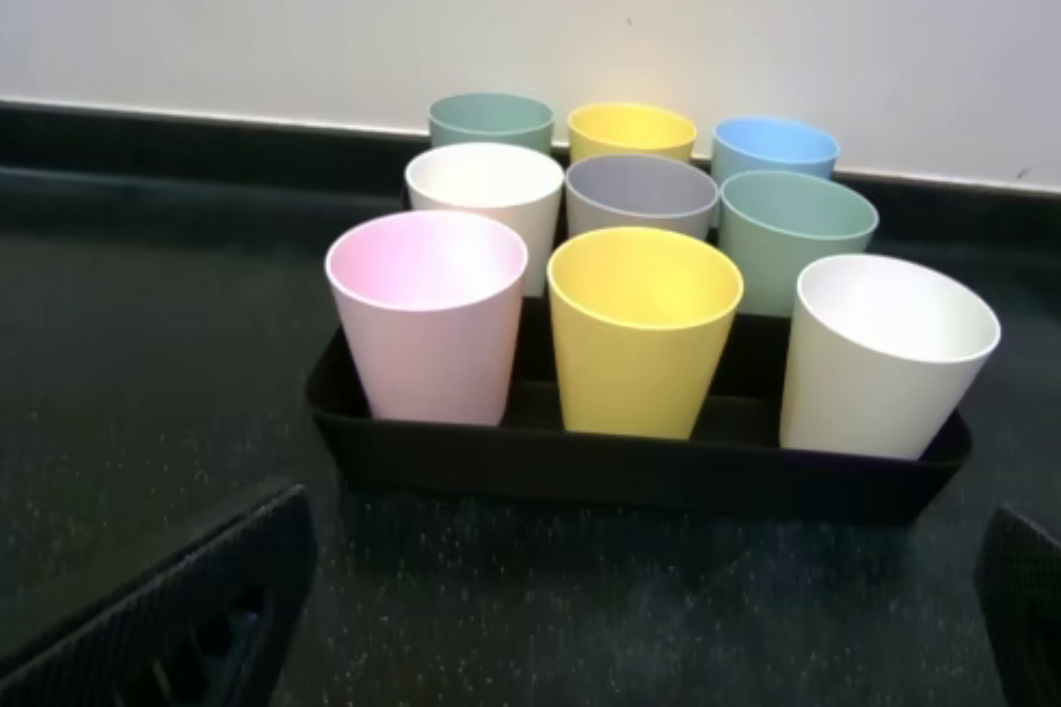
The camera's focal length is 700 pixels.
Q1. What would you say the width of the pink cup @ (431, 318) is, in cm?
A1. Maybe 6.5cm.

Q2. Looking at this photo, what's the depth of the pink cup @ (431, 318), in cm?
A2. Its depth is about 24.0cm.

